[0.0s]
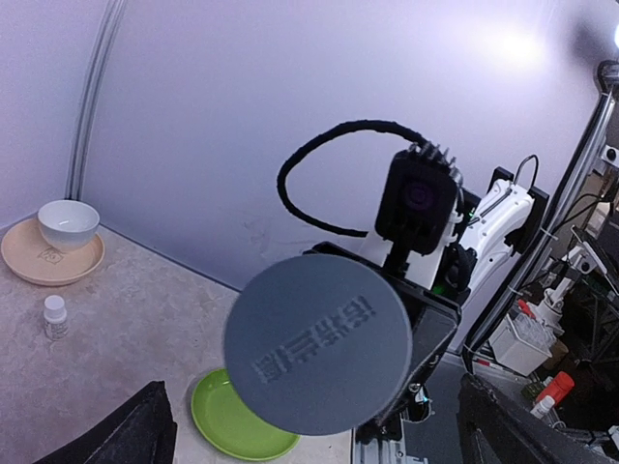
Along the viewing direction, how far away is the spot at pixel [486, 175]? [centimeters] about 59.6 cm
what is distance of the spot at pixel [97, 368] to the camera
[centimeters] about 36.5 cm
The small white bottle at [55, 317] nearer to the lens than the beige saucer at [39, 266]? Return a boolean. true
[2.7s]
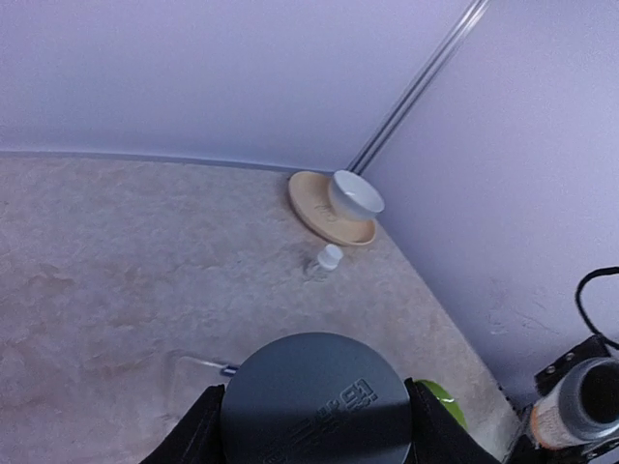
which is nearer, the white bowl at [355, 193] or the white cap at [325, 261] the white cap
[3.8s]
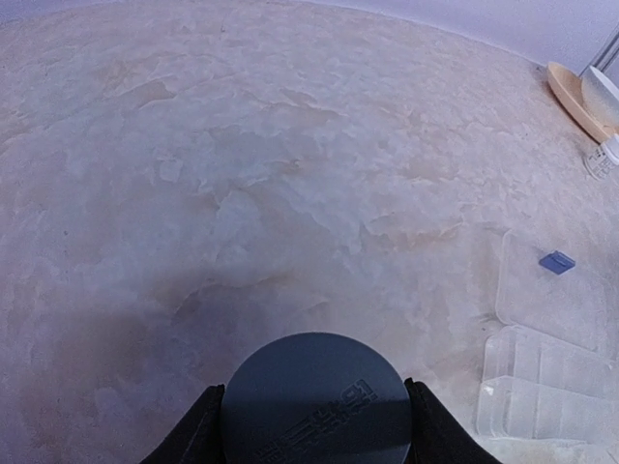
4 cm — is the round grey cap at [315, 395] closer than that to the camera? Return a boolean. false
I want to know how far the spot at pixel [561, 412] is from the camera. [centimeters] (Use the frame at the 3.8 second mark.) about 16.0 cm
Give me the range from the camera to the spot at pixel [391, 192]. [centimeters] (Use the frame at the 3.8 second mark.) about 21.5 cm
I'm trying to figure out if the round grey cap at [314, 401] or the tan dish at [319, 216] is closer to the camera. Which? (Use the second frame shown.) the round grey cap
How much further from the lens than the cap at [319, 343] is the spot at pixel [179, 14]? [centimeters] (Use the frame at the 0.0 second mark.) about 46.2 cm
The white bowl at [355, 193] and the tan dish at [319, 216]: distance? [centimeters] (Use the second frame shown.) about 9.3 cm
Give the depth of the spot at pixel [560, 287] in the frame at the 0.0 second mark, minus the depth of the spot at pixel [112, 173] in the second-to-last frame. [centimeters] 62.9 cm
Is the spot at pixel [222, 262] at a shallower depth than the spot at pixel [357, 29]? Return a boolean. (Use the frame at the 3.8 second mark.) true
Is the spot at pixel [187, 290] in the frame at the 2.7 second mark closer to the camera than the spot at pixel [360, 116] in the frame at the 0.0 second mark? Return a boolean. true
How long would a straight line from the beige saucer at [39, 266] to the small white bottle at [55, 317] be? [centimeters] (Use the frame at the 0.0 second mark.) about 16.7 cm
